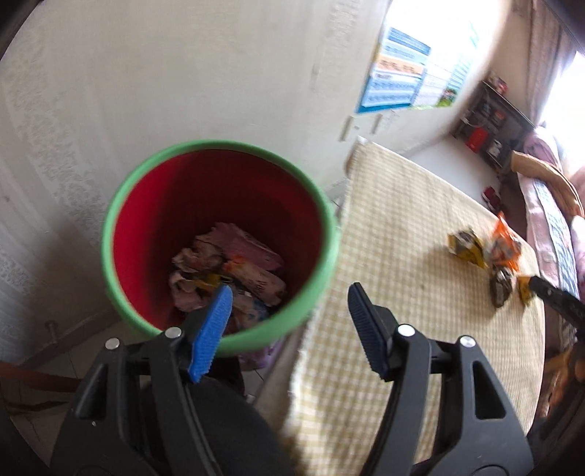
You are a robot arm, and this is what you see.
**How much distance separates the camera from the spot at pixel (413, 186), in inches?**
12.6

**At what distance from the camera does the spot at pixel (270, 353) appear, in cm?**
48.5

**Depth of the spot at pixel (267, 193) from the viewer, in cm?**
30.3

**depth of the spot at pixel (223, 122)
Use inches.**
13.5

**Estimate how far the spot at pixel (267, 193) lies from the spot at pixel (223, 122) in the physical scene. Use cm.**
16.2

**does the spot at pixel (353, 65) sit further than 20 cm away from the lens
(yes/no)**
Yes.

